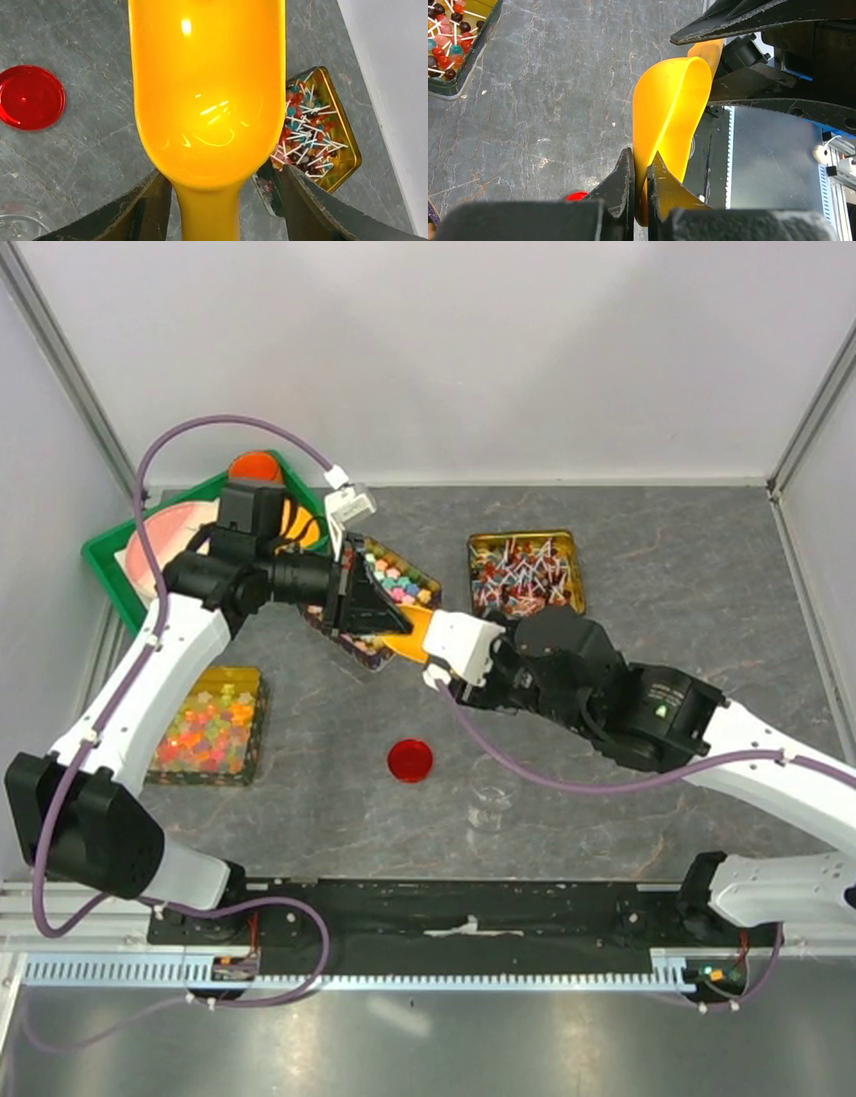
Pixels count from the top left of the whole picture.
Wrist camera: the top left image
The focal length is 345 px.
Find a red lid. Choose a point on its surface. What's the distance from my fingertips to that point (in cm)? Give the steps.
Where the fingertips would meet: pixel (226, 172), depth ≈ 14.9 cm
Red lid: pixel (28, 97), depth ≈ 34.1 cm
Forward = object depth − fingertip depth = 34.1 − 14.9 = 19.2 cm
Right of the fingertips ≈ -20.1 cm
Down from the fingertips ≈ -4.8 cm
Straight-line distance = √(forward² + right² + down²) = √(19.2² + (-20.1)² + (-4.8)²) = 28.2 cm
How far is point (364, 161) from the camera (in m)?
0.629
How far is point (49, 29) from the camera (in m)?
0.361
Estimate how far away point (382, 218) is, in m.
0.640
